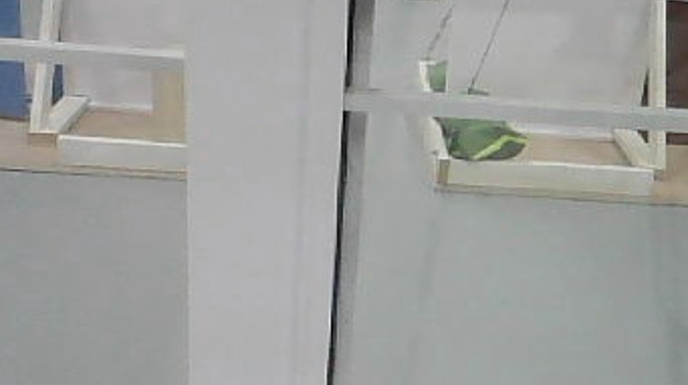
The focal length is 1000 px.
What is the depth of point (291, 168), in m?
0.512
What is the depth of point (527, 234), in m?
0.545
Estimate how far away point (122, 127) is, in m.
0.515
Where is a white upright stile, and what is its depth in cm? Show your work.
Pixel: (265, 230)
Endpoints: (188, 203), (335, 203)
Span in the image = 335 − 188 = 147 px
Physical span ≈ 7.6 cm
Depth = focal length × physical span / span in the image = 1000 × 7.6 / 147 = 51.7 cm
